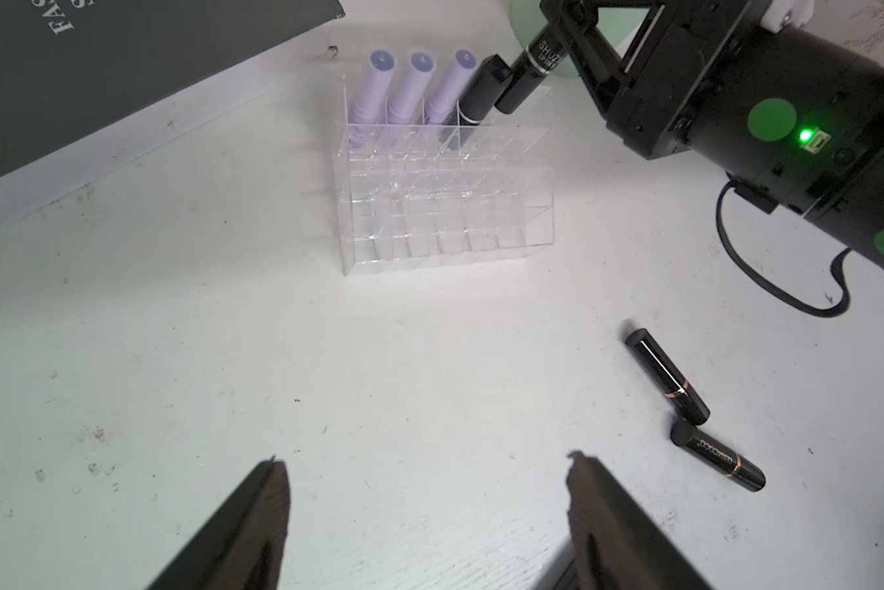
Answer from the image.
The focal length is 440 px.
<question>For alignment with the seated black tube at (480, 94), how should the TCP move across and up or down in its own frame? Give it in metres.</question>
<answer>right 0.030 m / up 0.037 m</answer>
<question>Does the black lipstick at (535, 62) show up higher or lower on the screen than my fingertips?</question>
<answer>higher</answer>
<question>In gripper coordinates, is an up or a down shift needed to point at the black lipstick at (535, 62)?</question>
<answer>up</answer>
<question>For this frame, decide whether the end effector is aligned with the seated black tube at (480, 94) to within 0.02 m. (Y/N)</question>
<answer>N</answer>
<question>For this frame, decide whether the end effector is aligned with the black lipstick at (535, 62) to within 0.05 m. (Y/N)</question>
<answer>N</answer>
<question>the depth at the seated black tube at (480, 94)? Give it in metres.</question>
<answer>0.267 m</answer>
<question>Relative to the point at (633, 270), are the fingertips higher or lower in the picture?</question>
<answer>lower</answer>
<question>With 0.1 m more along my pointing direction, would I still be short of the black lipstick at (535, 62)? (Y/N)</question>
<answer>Y</answer>
